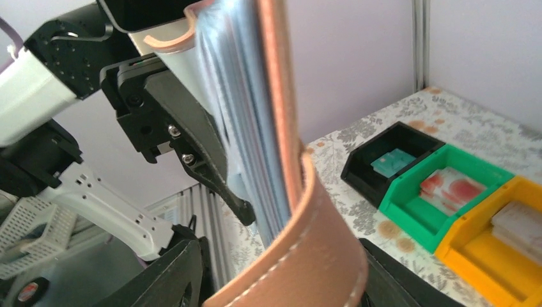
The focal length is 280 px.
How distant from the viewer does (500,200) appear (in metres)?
0.43

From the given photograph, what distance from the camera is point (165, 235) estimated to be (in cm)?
48.1

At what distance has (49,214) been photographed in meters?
0.93

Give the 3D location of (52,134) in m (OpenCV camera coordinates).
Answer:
(-0.302, -0.029, 0.373)

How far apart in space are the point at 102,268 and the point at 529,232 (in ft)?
2.90

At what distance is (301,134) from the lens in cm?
83.0

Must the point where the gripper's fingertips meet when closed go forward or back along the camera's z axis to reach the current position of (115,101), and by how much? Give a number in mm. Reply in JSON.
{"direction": "forward", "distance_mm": 44}

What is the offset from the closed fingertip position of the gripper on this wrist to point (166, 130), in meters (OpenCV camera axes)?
(-0.061, -0.048, 0.057)

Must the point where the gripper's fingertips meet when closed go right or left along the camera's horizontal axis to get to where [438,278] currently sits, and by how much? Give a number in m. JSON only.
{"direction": "right", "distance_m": 0.264}

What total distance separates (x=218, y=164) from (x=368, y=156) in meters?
0.56

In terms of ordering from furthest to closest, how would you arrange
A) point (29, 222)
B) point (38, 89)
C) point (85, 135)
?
point (29, 222) > point (85, 135) > point (38, 89)

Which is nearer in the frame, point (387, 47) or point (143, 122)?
point (143, 122)

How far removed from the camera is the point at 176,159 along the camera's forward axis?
76.1 cm

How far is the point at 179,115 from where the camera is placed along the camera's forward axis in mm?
119

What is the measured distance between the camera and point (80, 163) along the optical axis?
0.40 metres

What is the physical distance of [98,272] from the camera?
68.7 cm

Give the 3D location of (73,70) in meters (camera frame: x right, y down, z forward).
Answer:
(-0.165, -0.071, 0.226)

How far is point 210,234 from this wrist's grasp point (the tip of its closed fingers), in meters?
0.61

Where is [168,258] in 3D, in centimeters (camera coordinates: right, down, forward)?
(-2.9, 2.9, 7.7)

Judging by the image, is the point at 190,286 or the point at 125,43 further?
the point at 125,43

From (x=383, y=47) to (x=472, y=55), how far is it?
8.18 inches

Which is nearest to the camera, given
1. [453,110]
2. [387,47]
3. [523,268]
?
[523,268]

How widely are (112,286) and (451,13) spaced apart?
1.03 meters

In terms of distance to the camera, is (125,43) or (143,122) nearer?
(143,122)

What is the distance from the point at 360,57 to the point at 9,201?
1403 millimetres

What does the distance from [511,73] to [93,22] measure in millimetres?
746

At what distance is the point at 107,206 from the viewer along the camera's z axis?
41.6 centimetres
